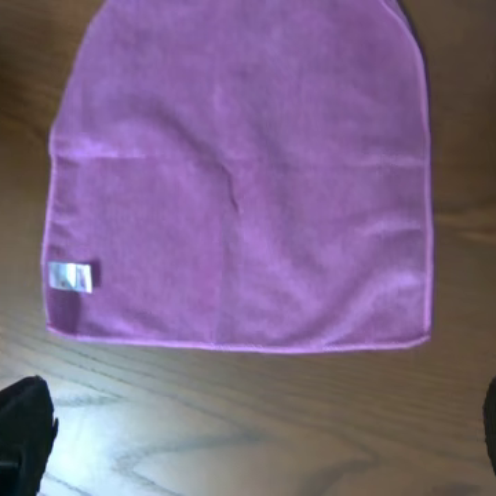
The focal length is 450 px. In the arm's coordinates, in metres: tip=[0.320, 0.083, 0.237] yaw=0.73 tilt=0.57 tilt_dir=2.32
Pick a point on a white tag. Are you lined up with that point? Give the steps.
White tag: pixel (72, 277)
Spot straight below the gripper: (266, 337)
Gap right in the picture ≈ -0.152 m
Gap up in the picture ≈ 0.043 m
Picture right, in the arm's axes = (cos(yaw), sin(yaw)) = (cos(0.73), sin(0.73)) = (0.745, 0.667)
Picture up, in the arm's axes = (-sin(yaw), cos(yaw)) = (-0.667, 0.745)
Move = gap right × picture right + gap up × picture up = -0.152 × (0.745, 0.667) + 0.043 × (-0.667, 0.745) = (-0.142, -0.069) m
Target = tip + move = (0.320, 0.083) + (-0.142, -0.069) = (0.178, 0.014) m
Distance to move = √((-0.142)² + (-0.069)²) = 0.158 m
Lined up (within 0.02 m)? 0.158 ≥ 0.02, so no
